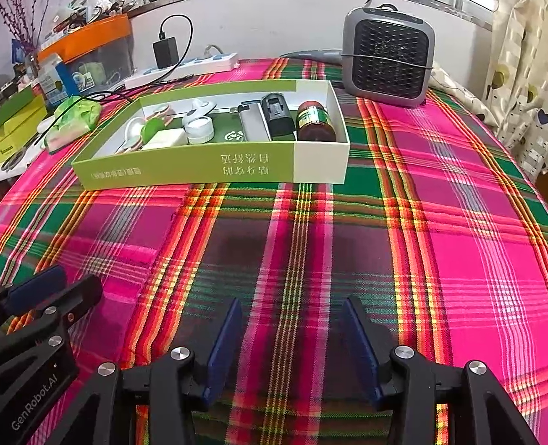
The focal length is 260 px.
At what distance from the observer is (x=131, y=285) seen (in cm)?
13.7

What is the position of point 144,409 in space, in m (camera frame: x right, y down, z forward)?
(-0.065, 0.089, 0.090)

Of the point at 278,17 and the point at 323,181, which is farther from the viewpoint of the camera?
the point at 278,17

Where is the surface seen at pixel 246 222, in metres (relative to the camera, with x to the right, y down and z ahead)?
(-0.018, 0.000, 0.164)

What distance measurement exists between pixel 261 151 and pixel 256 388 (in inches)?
5.49

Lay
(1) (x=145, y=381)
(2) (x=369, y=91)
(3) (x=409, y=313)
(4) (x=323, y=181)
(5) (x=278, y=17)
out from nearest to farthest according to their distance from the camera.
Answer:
(1) (x=145, y=381), (3) (x=409, y=313), (4) (x=323, y=181), (2) (x=369, y=91), (5) (x=278, y=17)

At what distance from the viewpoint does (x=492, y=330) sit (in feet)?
0.323

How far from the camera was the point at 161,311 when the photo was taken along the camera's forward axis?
0.125 metres

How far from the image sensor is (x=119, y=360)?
0.105m

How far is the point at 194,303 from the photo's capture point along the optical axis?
0.421 feet

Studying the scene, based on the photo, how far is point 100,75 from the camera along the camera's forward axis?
0.499m

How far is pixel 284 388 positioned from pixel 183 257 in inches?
3.71

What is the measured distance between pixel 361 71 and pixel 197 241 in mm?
277

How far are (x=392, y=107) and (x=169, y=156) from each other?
27.6cm

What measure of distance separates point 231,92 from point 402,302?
10.70 inches

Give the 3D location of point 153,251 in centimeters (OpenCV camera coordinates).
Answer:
(-7.8, 1.8, 15.3)

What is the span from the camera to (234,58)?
447 mm

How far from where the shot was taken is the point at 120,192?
19.7 centimetres

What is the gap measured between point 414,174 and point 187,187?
0.603 feet

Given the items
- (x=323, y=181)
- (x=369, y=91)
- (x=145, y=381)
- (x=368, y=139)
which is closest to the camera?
(x=145, y=381)

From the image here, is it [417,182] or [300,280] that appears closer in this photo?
[300,280]

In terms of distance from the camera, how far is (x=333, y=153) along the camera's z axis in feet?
0.539
